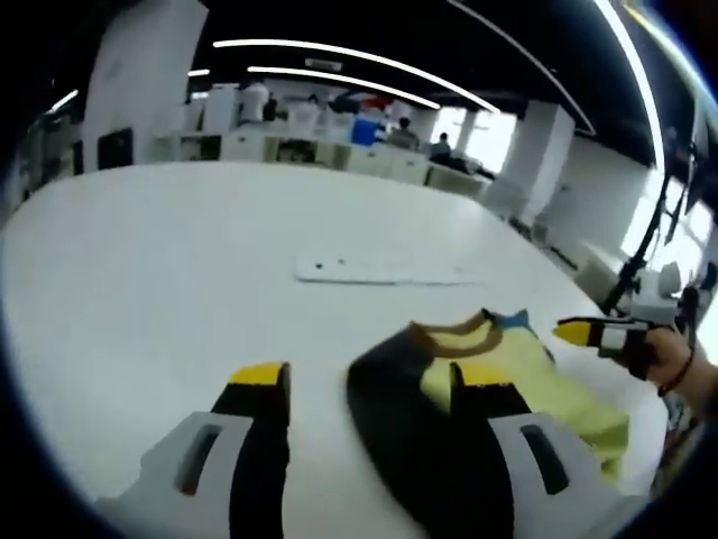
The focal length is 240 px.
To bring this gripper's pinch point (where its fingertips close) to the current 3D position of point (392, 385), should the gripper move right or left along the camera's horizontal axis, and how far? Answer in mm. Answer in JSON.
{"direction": "right", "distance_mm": 22}

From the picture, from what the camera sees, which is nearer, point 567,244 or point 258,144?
point 258,144

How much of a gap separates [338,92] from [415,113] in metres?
2.064

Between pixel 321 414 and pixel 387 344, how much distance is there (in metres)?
0.097

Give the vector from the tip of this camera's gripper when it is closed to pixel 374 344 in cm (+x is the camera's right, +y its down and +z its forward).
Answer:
(0.9, 2.9, 10.7)

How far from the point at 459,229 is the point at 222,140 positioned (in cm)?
205.8

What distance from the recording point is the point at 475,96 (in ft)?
11.982

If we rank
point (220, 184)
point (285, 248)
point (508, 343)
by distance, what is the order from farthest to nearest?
point (220, 184)
point (285, 248)
point (508, 343)

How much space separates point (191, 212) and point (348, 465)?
47.5 cm

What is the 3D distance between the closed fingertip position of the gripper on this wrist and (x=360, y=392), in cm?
6.7

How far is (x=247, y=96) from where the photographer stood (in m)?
3.026

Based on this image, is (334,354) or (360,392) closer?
(360,392)

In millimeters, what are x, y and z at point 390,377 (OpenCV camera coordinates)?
(19, 93, 181)

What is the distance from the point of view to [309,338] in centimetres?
21.9

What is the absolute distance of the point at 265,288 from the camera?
25.9 centimetres

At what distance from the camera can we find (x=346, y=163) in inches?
81.63

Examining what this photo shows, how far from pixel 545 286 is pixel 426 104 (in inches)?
251.89

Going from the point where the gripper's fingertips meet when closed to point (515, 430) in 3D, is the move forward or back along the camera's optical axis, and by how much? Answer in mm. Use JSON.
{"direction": "back", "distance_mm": 75}

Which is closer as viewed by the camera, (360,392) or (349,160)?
(360,392)

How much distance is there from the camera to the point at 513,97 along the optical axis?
283.4 cm

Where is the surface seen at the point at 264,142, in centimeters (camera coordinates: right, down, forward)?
(-91.3, -108.3, 175.1)

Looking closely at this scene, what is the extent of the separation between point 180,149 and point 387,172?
7.087 ft

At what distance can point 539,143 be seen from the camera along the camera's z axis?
2.754m

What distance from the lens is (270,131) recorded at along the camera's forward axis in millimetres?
1763

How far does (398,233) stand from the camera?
46.5 centimetres

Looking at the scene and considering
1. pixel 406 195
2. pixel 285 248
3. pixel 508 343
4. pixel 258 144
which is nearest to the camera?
pixel 508 343

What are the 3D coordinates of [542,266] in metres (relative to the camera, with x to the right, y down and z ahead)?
(0.485, 0.003, 0.535)
